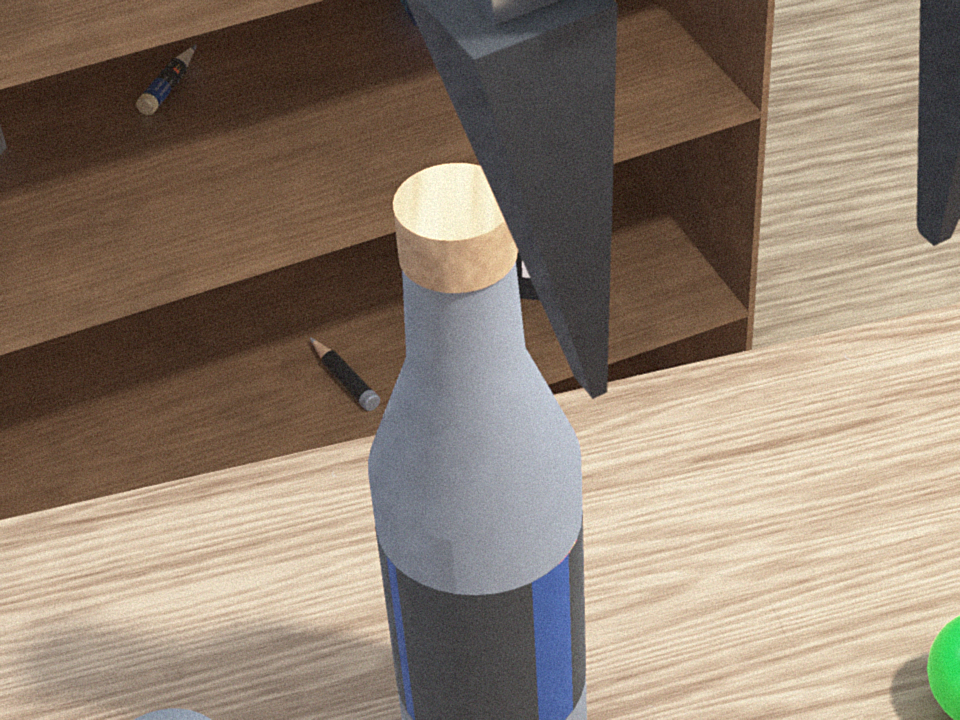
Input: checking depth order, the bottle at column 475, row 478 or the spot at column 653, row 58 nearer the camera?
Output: bottle at column 475, row 478
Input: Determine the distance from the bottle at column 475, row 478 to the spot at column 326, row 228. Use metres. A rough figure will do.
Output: 0.9
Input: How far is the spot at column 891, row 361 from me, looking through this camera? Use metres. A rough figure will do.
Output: 0.7
